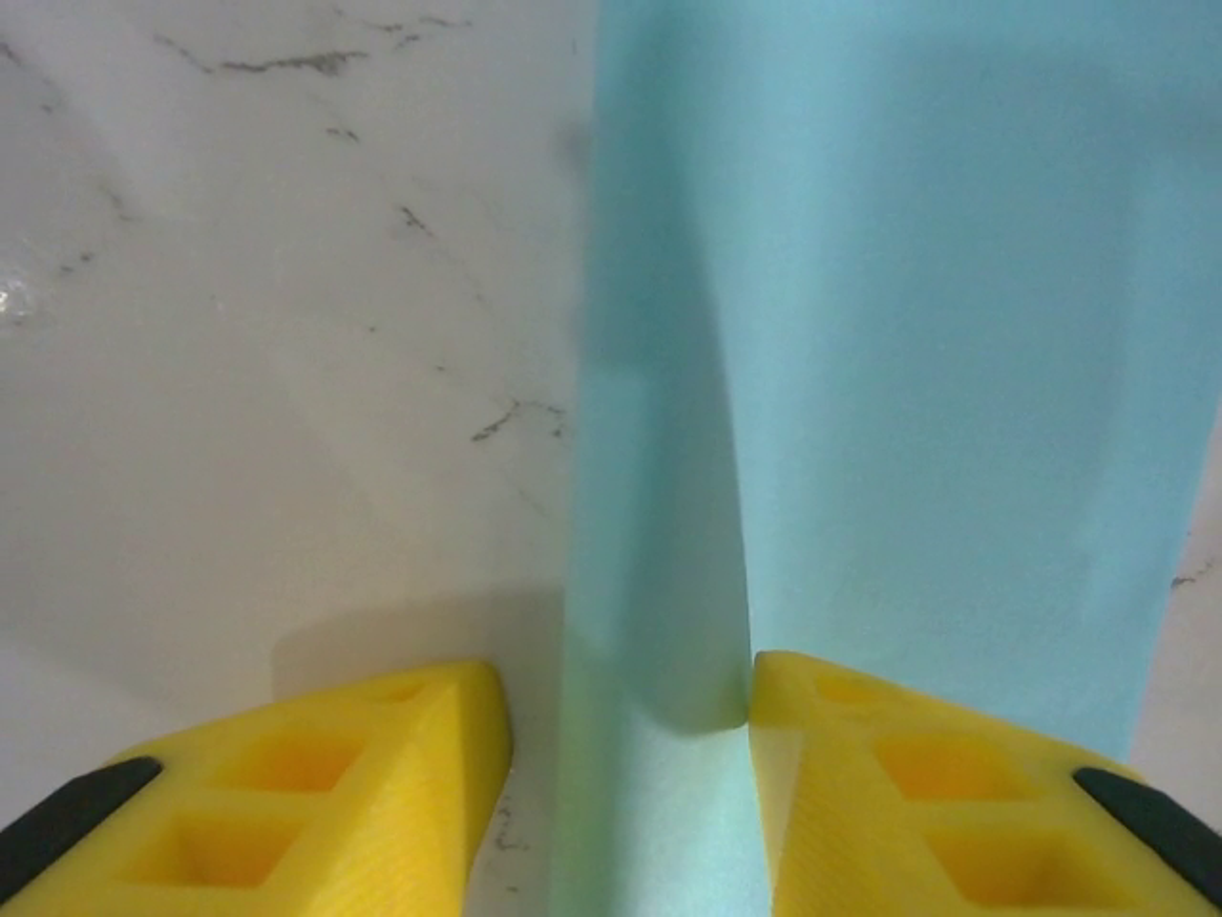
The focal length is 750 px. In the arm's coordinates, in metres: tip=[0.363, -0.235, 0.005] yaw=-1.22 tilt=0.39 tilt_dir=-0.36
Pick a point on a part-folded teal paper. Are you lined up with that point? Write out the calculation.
Part-folded teal paper: at (902, 377)
Spot straight below the gripper: (616, 688)
Gap right in the image ≈ 0.035 m
Gap up in the image ≈ 0.039 m
Image right, in the arm's axes = (cos(yaw), sin(yaw)) = (cos(-1.22), sin(-1.22)) = (0.344, -0.939)
Image up, in the arm's axes = (-sin(yaw), cos(yaw)) = (0.939, 0.344)
Move = gap right * image right + gap up * image up = 0.035 * (0.344, -0.939) + 0.039 * (0.939, 0.344) = (0.049, -0.019) m
Target = tip + move = (0.363, -0.235) + (0.049, -0.019) = (0.412, -0.254) m
Distance to move = sqrt(0.049^2 + (-0.019)^2) = 0.053 m
Lined up (within 0.02 m)? 0.053 >= 0.02, so no
